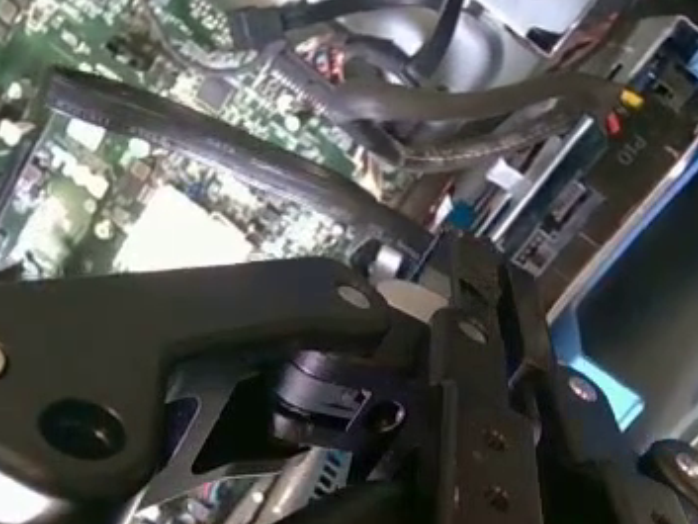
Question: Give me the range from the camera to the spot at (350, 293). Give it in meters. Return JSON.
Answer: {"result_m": 0.111}

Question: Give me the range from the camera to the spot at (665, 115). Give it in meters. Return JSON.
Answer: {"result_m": 0.159}

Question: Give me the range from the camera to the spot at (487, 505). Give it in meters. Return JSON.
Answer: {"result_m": 0.078}

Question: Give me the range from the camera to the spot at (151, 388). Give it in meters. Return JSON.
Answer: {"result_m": 0.079}

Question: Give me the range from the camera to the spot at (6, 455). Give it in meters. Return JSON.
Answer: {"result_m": 0.066}

